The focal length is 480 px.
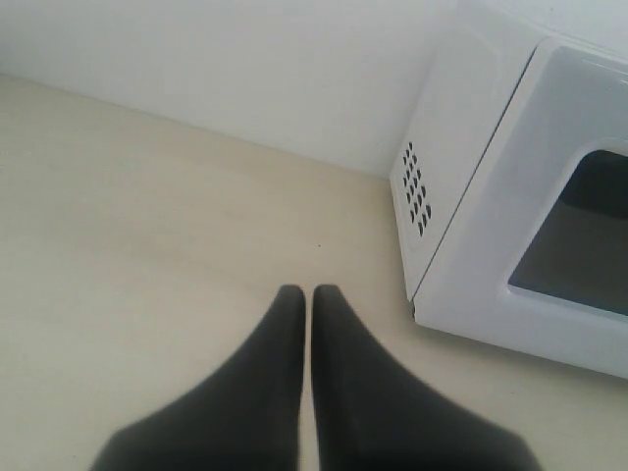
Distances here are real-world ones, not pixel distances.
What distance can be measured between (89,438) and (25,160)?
0.334 metres

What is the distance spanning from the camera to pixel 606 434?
37.9cm

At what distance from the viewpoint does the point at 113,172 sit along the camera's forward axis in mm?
523

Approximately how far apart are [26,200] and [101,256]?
0.105 meters

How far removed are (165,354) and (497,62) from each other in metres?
0.325

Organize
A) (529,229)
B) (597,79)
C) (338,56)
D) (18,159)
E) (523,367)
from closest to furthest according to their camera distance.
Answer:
(597,79), (529,229), (523,367), (18,159), (338,56)

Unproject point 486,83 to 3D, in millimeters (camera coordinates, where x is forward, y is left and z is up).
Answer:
(382, -137, 102)

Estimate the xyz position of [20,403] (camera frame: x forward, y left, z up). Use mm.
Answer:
(285, 171, -111)

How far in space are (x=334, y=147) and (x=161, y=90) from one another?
24.0 cm

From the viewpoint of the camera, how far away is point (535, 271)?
0.376m

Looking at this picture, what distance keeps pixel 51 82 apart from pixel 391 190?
0.478 meters

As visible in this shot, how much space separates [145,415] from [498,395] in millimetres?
265

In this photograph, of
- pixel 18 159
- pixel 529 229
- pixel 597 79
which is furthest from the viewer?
pixel 18 159

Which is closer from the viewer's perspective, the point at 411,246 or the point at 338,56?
the point at 411,246

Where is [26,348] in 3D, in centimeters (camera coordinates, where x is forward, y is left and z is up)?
(31.7, 18.5, -8.8)

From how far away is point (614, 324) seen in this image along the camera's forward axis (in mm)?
393

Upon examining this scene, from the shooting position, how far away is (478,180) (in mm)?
355

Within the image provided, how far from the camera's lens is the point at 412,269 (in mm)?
454

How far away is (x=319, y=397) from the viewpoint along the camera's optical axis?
9.8cm

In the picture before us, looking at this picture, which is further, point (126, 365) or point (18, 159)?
point (18, 159)

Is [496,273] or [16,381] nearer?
[16,381]

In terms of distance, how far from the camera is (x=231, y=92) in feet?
2.061

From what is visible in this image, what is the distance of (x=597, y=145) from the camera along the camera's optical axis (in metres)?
0.313
